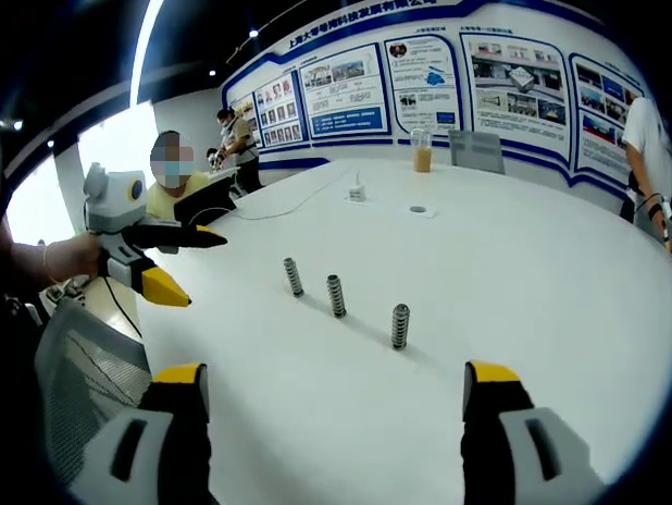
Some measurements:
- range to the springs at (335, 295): 0.254 meters
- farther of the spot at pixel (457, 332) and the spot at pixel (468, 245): The spot at pixel (468, 245)
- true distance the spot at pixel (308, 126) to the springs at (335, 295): 3.054 meters
